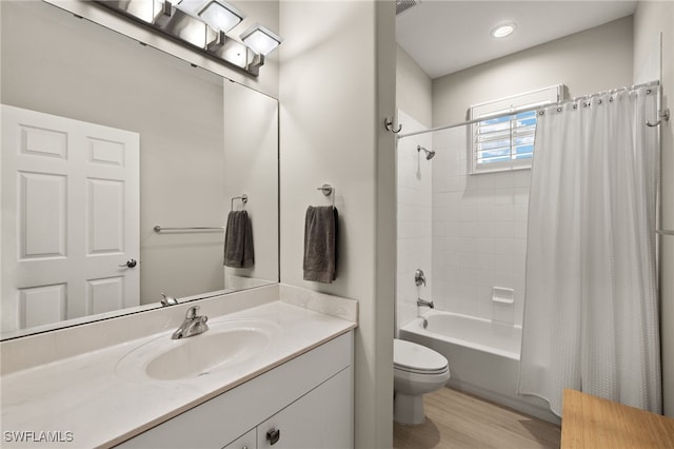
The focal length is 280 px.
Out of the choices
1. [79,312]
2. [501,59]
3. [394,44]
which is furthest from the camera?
[501,59]

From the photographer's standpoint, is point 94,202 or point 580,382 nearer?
point 94,202

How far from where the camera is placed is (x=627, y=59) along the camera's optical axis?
2.12 metres

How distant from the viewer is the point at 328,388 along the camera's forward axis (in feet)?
3.78

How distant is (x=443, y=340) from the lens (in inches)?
86.3

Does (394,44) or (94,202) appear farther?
(394,44)

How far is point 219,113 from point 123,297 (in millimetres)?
925

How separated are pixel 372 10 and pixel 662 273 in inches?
76.3

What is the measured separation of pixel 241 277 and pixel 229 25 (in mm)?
1205

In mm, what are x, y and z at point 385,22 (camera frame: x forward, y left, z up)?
(1318, -228, 941)

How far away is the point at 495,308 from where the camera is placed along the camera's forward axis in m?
2.55

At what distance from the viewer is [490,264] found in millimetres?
2602

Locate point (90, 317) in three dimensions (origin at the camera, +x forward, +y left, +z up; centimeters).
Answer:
(100, 87, -33)

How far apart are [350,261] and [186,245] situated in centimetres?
76

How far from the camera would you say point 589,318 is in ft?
5.30

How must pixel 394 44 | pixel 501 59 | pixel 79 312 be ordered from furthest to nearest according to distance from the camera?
pixel 501 59 > pixel 394 44 > pixel 79 312

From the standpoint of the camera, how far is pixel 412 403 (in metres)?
1.82

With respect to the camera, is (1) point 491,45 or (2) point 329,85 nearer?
(2) point 329,85

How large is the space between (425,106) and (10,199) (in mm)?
3001

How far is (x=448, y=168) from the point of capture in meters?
2.81

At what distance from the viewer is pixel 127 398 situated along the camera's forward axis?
71 cm

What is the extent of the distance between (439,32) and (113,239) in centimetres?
261

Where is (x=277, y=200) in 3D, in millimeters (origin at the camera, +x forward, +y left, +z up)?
(1654, 348, 139)
